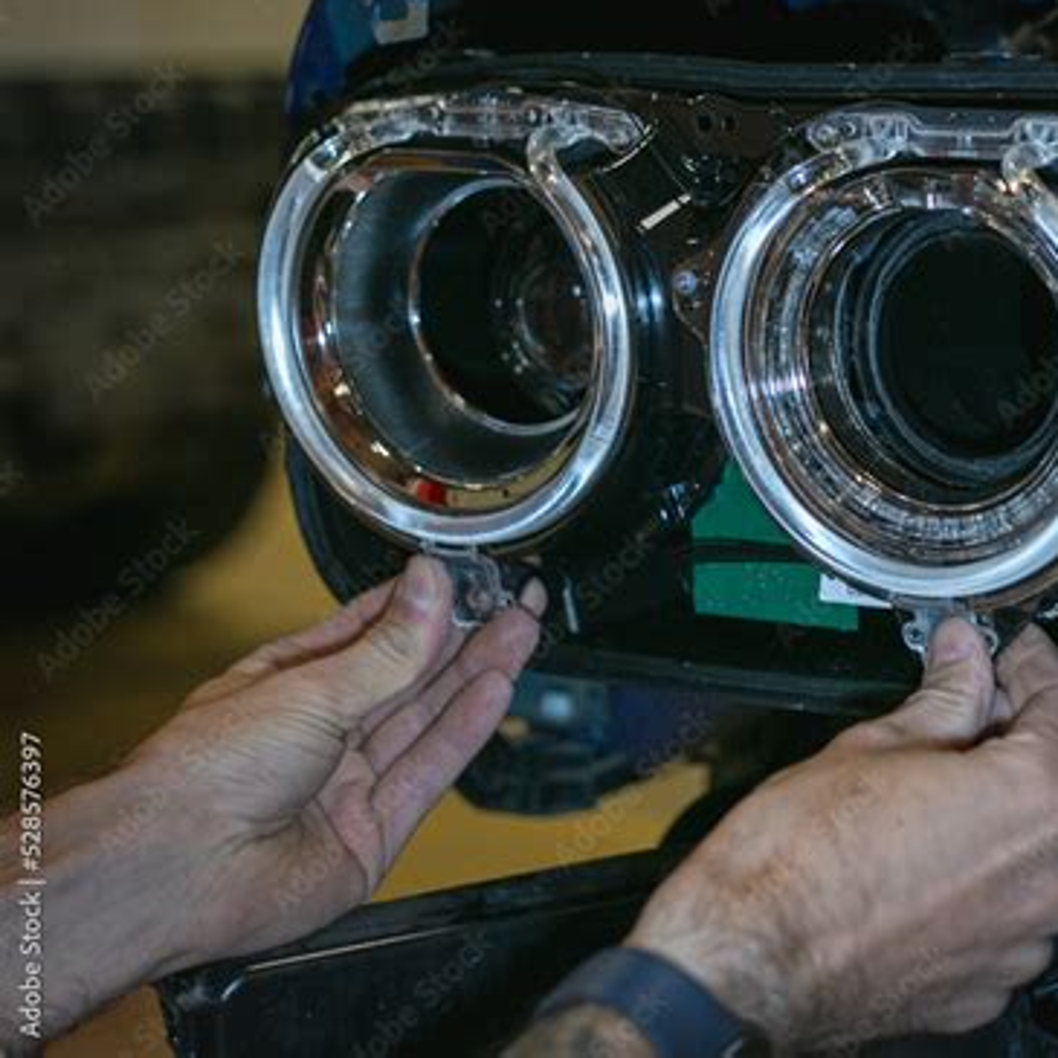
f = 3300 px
how far away is the car headlight assembly at [749, 357] from the chrome headlight ring at [792, 378]
Tell me briefly.
Looks like 0.7 in.
distance from camera to the car headlight assembly at [749, 357]? Tell me briefly.
Approximately 45.0 in.
